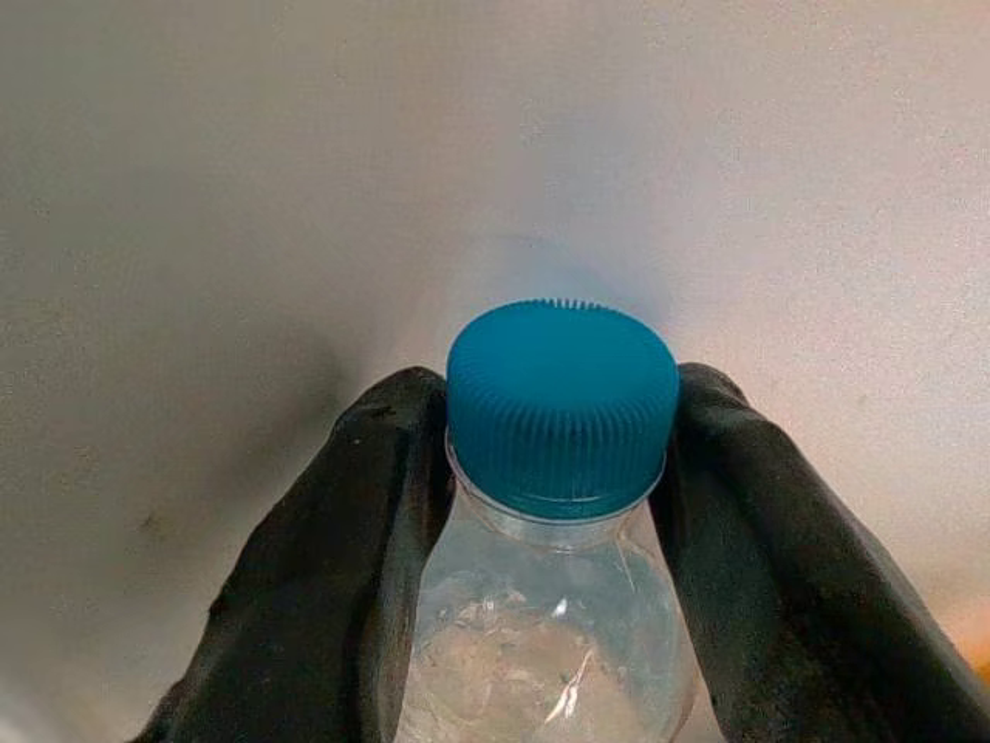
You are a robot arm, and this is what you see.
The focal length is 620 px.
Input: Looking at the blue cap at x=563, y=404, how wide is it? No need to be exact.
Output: 30 millimetres.
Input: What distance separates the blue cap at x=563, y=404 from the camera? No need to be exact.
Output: 75 millimetres.
